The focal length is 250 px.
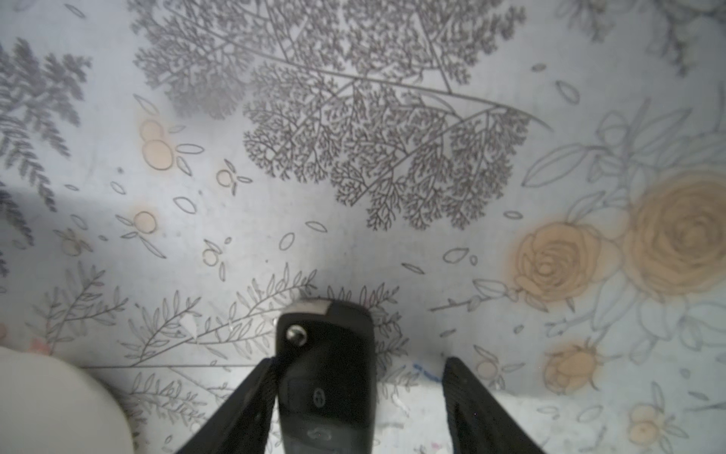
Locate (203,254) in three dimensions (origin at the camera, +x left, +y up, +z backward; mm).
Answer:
(58, -9, -95)

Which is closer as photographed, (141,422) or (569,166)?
(569,166)

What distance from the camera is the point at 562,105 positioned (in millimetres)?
78

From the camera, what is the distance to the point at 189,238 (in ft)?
0.309

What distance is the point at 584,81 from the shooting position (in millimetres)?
76

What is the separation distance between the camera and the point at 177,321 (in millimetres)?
101

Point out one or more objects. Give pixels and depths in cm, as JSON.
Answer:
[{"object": "tabletop", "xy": [354, 235], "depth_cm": 9.0}, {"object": "car key", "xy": [325, 361], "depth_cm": 8.5}]

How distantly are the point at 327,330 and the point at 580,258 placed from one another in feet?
0.288

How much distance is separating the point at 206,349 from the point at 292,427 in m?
0.044

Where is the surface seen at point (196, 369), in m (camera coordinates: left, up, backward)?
(0.067, -0.054, -0.104)

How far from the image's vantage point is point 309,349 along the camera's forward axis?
0.279 ft

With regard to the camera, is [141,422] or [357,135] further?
[141,422]

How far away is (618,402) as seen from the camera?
95 mm

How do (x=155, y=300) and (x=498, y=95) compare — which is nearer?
(x=498, y=95)

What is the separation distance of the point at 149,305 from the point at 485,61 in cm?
14.5

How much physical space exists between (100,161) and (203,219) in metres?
0.041

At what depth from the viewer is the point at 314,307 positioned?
0.292 ft

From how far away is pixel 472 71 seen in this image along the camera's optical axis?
0.255 ft
